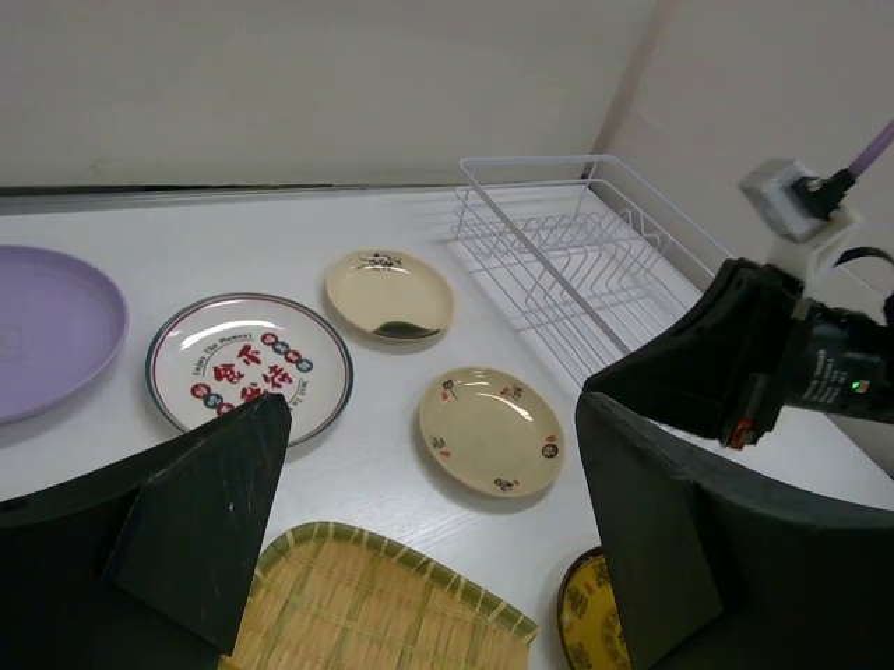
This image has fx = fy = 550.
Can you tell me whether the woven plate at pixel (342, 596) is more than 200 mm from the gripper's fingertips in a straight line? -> yes
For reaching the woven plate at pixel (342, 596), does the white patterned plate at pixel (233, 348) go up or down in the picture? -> down
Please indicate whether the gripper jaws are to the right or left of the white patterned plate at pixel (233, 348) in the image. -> right
